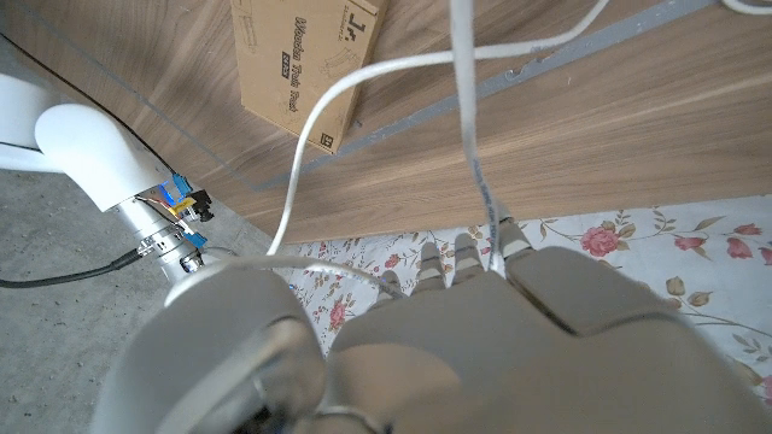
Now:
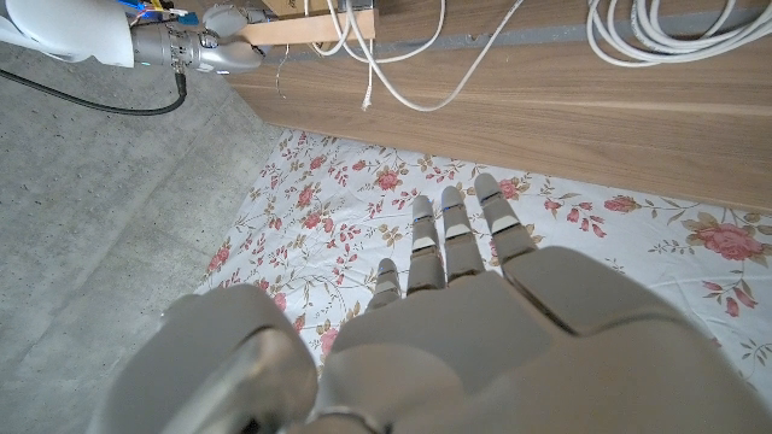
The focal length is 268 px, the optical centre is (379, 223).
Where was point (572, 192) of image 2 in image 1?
[708, 217]
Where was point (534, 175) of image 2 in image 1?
[633, 211]
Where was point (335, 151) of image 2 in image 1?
[361, 252]
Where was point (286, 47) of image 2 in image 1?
[294, 162]
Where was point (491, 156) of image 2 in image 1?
[560, 204]
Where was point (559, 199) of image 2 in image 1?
[694, 232]
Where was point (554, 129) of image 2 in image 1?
[656, 144]
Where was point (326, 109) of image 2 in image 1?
[343, 211]
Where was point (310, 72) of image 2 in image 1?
[321, 179]
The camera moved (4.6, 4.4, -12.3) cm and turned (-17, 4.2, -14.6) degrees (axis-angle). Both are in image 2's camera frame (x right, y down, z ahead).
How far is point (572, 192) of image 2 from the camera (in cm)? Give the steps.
Same point in image 1: (708, 217)
Lens distortion: small
With the camera's turn undone = (708, 217) rotated by (17, -4.2, 14.6) degrees = (666, 216)
Disparity in x = 666 − 572 = 94 px
Pixels from centre = 666 − 379 = 287 px
Depth = (focal length × move right − pixels from centre × move ahead) / disparity = (268 × 4.6 − 287 × (-12.3)) / 94 = (1232.8 − (-3530.1)) / 94 = 4762.9 / 94 = 50.7 cm
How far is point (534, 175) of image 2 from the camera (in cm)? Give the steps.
Same point in image 1: (633, 211)
Lens distortion: small
With the camera's turn undone = (633, 211) rotated by (17, -4.2, 14.6) degrees = (608, 194)
Disparity in x = 608 − 534 = 74 px
Pixels from centre = 608 − 379 = 229 px
Depth = (focal length × move right − pixels from centre × move ahead) / disparity = (268 × 4.6 − 229 × (-12.3)) / 74 = (1232.8 − (-2816.7)) / 74 = 4049.5 / 74 = 54.7 cm
